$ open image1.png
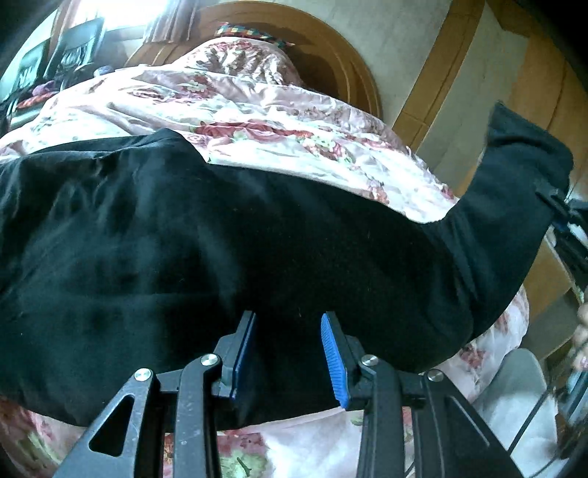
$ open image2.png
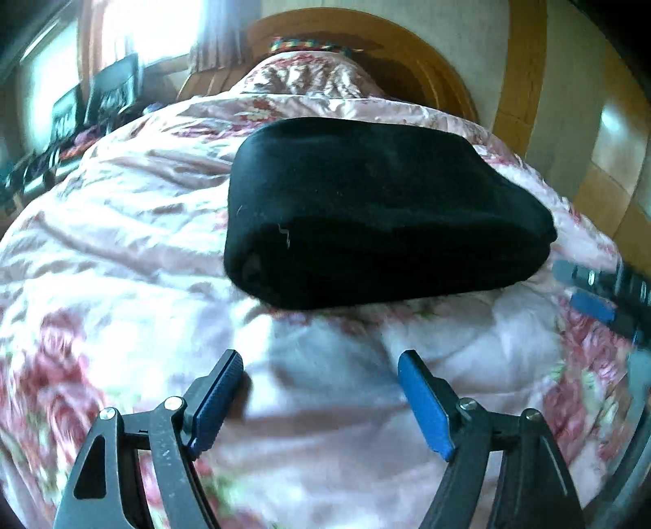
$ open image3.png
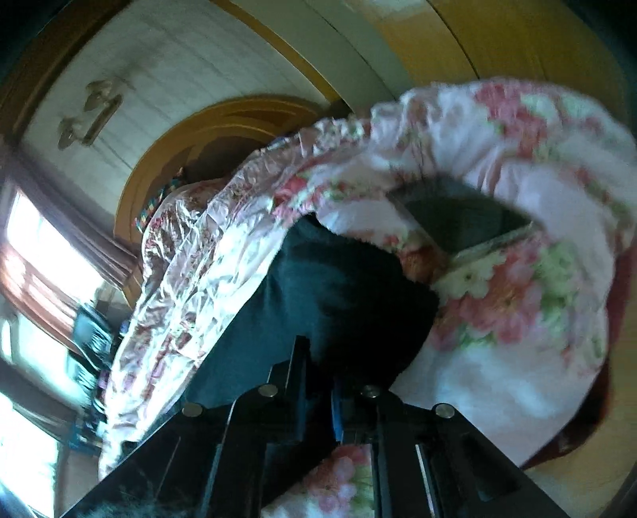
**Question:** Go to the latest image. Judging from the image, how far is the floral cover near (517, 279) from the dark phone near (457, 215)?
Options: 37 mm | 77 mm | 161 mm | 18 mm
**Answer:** 77 mm

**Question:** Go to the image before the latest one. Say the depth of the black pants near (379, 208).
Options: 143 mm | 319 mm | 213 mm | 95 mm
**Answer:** 143 mm

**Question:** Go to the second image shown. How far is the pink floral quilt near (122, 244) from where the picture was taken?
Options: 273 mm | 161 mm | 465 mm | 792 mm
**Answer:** 161 mm

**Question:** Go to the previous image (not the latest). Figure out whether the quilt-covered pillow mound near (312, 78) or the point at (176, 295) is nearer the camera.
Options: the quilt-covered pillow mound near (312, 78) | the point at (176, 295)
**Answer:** the point at (176, 295)

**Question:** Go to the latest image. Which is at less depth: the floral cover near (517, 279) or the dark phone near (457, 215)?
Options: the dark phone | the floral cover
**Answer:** the floral cover

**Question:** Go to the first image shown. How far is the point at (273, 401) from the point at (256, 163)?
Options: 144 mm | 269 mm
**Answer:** 269 mm

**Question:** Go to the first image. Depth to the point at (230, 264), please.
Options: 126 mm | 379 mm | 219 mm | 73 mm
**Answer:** 126 mm

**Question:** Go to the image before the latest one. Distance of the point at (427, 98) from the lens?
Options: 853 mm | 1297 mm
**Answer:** 1297 mm

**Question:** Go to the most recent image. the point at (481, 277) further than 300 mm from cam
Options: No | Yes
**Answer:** No

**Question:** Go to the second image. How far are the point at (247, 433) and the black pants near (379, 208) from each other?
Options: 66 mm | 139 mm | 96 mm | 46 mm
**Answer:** 139 mm

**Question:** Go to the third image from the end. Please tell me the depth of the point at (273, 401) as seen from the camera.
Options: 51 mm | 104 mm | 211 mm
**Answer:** 104 mm

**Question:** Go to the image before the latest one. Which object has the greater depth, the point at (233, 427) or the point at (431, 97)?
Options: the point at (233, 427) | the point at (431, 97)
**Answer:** the point at (431, 97)

